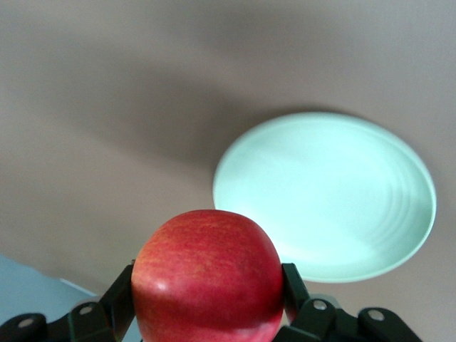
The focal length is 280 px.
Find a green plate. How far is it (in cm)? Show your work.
Position in the image: (339, 192)
Opposite edges: (253, 128), (409, 257)
Size in pixels = √((409 − 253)² + (257 − 128)²) = 202 px
True size ≈ 21.2 cm
Distance = focal length × true size ÷ size in pixels = 280 × 21.2 ÷ 202 = 29.4 cm
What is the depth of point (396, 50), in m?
0.215
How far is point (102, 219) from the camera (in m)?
0.470
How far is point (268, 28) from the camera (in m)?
0.234
